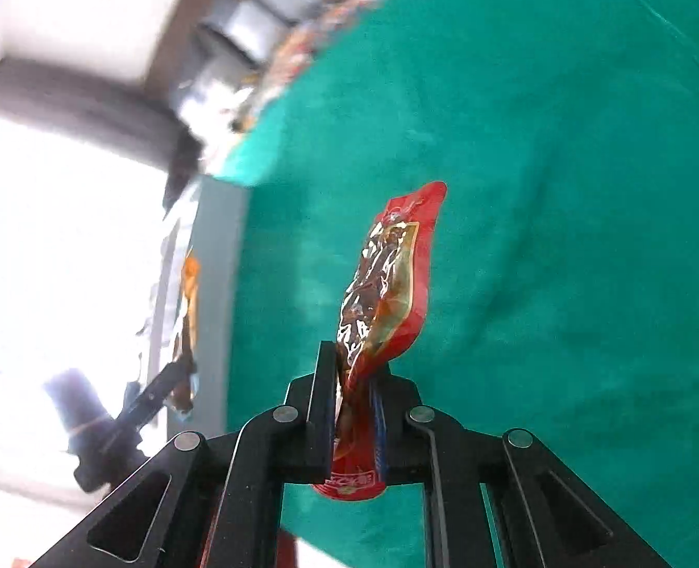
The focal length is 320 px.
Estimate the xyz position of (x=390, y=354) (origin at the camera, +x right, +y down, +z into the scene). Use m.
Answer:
(0.013, 0.021, 0.096)

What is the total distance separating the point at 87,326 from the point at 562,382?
7.942 feet

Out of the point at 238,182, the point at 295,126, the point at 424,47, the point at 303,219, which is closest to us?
the point at 424,47

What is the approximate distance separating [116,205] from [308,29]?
5.484ft

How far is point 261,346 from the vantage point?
36.8cm

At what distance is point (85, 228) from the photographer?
5.143 feet

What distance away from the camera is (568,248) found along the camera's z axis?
0.141m

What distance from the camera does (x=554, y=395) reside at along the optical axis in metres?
0.131

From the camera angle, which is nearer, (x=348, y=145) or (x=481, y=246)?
(x=481, y=246)

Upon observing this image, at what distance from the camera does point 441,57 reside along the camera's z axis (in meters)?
0.238

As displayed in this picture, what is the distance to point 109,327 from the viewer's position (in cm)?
173.0

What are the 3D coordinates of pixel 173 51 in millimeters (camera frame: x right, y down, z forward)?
(-933, -1213, 1163)

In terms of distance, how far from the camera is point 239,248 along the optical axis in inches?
19.52

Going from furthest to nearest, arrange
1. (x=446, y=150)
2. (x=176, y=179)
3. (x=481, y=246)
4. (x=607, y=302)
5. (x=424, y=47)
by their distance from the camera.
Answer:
1. (x=176, y=179)
2. (x=424, y=47)
3. (x=446, y=150)
4. (x=481, y=246)
5. (x=607, y=302)

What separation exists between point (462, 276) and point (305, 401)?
135mm

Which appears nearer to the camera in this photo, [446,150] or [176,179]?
[446,150]

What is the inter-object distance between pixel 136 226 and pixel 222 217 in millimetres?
1720

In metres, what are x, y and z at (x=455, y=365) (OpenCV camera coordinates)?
(0.063, 0.049, 0.180)

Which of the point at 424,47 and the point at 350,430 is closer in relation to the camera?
the point at 350,430

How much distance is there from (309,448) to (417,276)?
0.189 feet

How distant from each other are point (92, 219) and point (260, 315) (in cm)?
203.9

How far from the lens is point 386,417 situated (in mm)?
81

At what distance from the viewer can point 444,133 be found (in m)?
0.223
